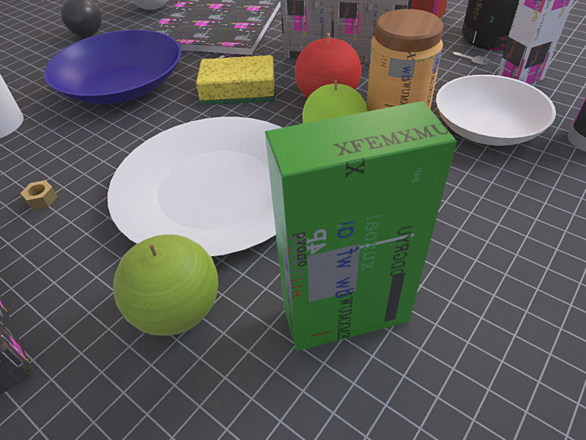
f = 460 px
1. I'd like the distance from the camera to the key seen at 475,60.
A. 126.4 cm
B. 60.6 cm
B. 60.6 cm
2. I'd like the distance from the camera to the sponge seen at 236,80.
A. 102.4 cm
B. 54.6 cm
B. 54.6 cm
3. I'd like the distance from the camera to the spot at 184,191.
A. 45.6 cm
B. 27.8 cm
A. 45.6 cm
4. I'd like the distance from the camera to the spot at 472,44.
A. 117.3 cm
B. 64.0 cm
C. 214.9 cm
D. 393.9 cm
B. 64.0 cm
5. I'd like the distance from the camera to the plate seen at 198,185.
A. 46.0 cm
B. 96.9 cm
A. 46.0 cm
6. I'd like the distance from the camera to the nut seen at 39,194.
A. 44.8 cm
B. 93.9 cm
A. 44.8 cm
